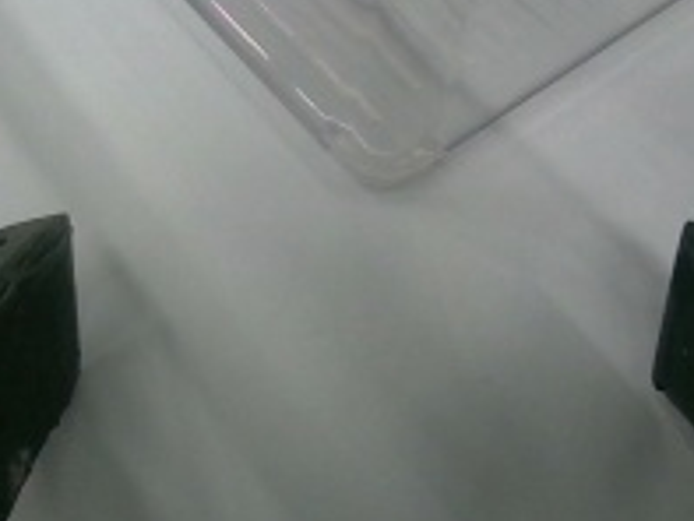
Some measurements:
Looking through the camera, pixel [558, 329] is about 12 centimetres away.
As far as I can tell, pixel [688, 427] is 11 centimetres from the camera.
The distance from the camera to pixel [339, 223] comes out to 12 centimetres.
Pixel [79, 417] sits 10 centimetres from the camera.
Relative to pixel [68, 315], pixel [445, 110] is further back by 5 centimetres.
A straight line from pixel [68, 315] to pixel [586, 300] would be 8 centimetres long.
The distance from pixel [79, 417] to pixel [688, 427] is 8 centimetres.
